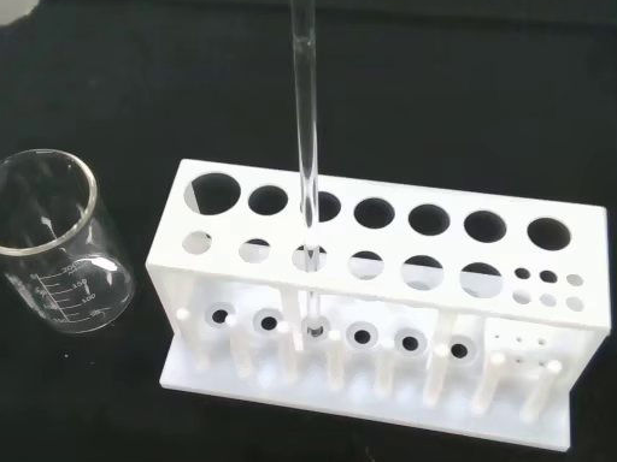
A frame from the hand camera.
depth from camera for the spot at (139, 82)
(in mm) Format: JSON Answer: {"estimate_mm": 568}
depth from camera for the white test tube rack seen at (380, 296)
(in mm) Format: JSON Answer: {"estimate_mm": 355}
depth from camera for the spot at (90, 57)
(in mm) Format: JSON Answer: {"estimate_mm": 585}
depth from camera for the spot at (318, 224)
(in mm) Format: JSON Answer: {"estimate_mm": 378}
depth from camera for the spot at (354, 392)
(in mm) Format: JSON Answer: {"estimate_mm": 413}
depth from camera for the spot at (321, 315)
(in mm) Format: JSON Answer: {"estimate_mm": 439}
